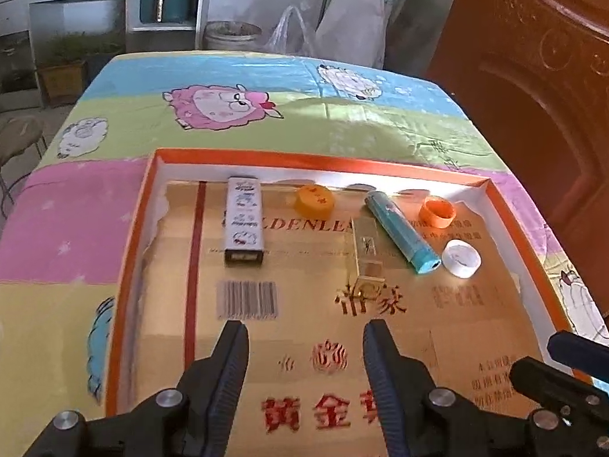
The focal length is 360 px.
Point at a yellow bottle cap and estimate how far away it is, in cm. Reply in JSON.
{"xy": [313, 200], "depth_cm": 26.6}
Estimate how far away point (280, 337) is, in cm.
19.6
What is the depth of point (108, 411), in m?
0.127
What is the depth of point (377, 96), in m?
0.456
